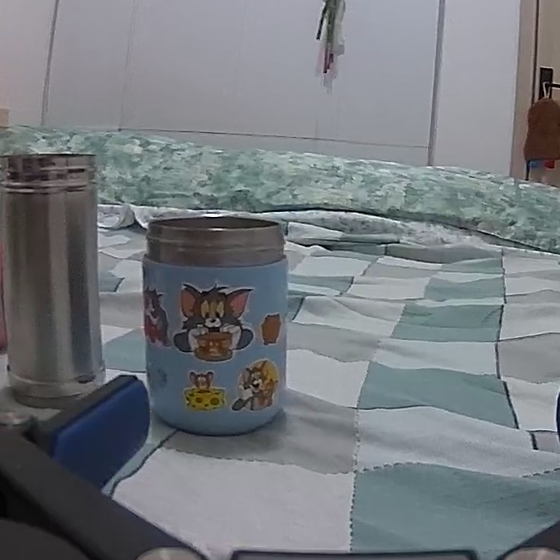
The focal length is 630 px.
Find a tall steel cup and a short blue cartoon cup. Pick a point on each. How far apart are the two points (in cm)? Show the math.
Tall steel cup: at (52, 275), depth ≈ 31.5 cm
Short blue cartoon cup: at (216, 321), depth ≈ 30.5 cm
Difference across the image ≈ 10.0 cm
Depth difference = 31.5 − 30.5 = 1.0 cm
Straight-line distance = √(difference across the image² + depth difference²) = √(10.0² + 1.0²) = 10.0 cm
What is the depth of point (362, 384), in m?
0.418
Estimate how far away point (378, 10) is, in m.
2.263
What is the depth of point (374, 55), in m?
2.278
